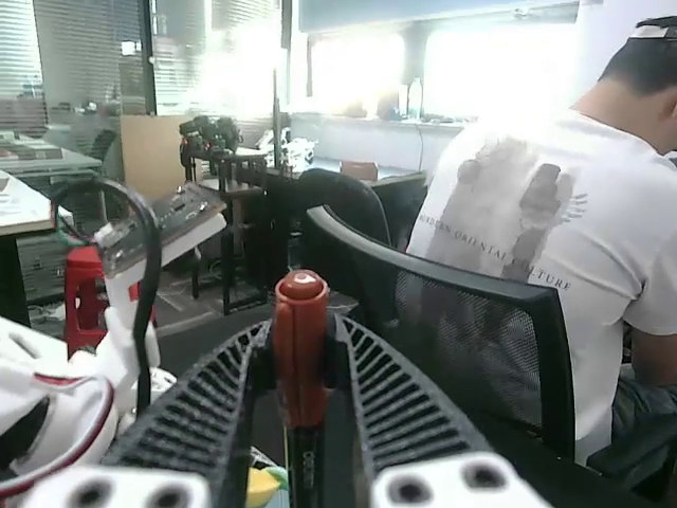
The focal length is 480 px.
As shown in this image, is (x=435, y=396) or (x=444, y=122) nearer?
(x=435, y=396)

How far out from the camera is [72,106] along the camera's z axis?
2.398 meters

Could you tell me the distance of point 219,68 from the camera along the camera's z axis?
2731mm

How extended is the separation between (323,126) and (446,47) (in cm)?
74.0

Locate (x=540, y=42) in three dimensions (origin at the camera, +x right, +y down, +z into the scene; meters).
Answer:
(0.867, -0.857, 2.020)

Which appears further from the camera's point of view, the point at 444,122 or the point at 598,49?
the point at 444,122

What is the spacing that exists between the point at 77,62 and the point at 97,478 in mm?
2767

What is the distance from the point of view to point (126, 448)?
0.267 feet

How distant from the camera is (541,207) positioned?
59.2 cm

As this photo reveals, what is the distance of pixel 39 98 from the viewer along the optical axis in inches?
90.92

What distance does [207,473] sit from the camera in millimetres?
78

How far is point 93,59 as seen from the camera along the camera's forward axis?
7.892 feet

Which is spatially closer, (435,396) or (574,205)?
(435,396)

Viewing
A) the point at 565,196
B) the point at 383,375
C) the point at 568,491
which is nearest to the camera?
the point at 383,375

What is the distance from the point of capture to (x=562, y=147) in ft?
1.978

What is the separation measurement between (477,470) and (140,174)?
2.392 m

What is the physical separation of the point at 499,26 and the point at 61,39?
2.039 metres

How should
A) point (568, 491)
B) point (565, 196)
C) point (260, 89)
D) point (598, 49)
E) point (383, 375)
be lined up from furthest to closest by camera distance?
point (260, 89) > point (598, 49) > point (565, 196) > point (568, 491) > point (383, 375)

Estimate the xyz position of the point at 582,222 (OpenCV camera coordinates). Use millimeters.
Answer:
(289, -29, 559)

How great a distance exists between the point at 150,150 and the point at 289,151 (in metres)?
0.682

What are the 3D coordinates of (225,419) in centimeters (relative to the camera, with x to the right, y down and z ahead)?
(-2.0, 3.2, 8.9)

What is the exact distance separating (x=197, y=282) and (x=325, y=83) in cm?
130.3

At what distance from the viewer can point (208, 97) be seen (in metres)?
2.739
